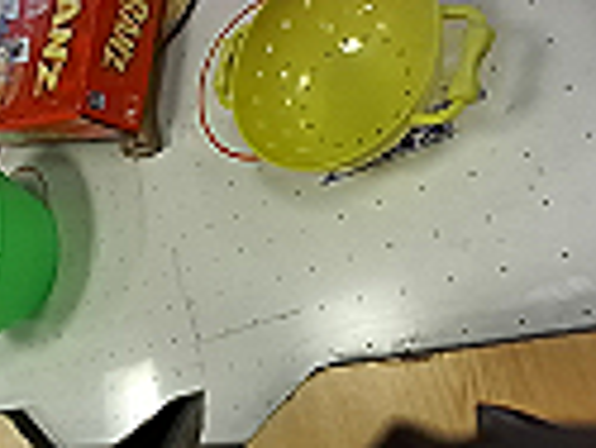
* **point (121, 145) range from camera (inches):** 14.2
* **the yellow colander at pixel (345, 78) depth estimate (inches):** 10.5
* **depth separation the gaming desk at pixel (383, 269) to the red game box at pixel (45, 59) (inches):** 3.8
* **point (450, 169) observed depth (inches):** 9.3
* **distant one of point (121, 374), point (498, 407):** point (121, 374)
